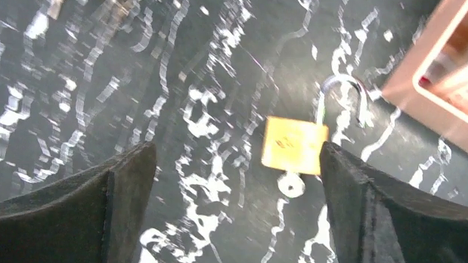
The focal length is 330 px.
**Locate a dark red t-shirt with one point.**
no dark red t-shirt in view

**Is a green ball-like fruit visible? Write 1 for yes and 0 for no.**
0

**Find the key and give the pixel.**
column 291, row 184

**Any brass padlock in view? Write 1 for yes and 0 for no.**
1

